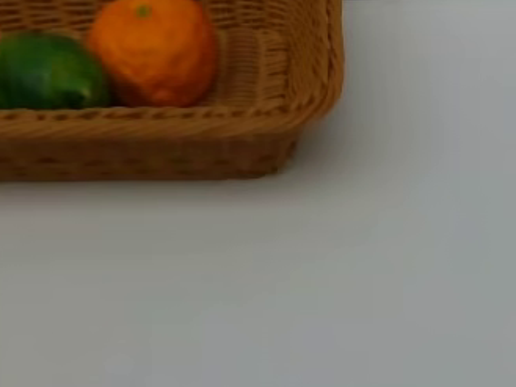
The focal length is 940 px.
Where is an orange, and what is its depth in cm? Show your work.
Pixel: (154, 44)
Edges: (91, 48), (217, 48)
Size in the image = 217 - 91 = 126 px
Real size ≈ 7.5 cm
Depth = focal length × real size / size in the image = 940 × 7.5 / 126 = 56.0 cm
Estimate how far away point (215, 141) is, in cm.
51.4
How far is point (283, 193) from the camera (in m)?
0.547
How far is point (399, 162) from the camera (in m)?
0.564
